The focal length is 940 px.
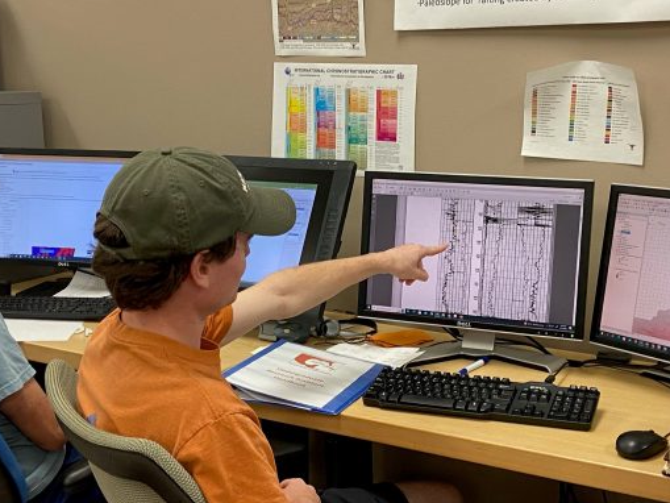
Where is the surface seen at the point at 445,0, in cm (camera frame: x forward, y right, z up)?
(226, 27, 60)

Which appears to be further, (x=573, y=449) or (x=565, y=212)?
(x=565, y=212)

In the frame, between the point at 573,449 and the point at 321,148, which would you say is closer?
the point at 573,449

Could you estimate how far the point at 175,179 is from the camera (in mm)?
1307

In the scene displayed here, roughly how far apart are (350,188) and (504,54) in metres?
0.49

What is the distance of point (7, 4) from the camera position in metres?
3.10

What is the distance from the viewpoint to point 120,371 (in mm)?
1315

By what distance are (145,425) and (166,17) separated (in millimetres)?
1760

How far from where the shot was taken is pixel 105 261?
1329 mm

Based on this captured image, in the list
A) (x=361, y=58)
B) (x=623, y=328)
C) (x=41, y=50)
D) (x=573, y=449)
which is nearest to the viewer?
(x=573, y=449)

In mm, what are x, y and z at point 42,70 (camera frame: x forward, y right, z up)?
(3071, -929, 576)

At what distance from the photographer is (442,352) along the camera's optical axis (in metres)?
2.10

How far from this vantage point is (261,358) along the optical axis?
2.05 meters

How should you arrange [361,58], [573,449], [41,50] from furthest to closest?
[41,50], [361,58], [573,449]

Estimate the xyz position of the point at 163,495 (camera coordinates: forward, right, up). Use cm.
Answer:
(119, -21, -31)

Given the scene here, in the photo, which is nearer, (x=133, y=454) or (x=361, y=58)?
(x=133, y=454)

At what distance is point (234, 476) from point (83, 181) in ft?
5.42

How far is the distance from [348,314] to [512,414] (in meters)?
0.82

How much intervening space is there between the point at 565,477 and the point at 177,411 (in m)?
0.70

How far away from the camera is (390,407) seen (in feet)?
5.93

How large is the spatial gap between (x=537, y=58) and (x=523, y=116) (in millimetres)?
136

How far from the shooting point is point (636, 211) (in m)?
1.91

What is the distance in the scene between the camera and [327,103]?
249cm
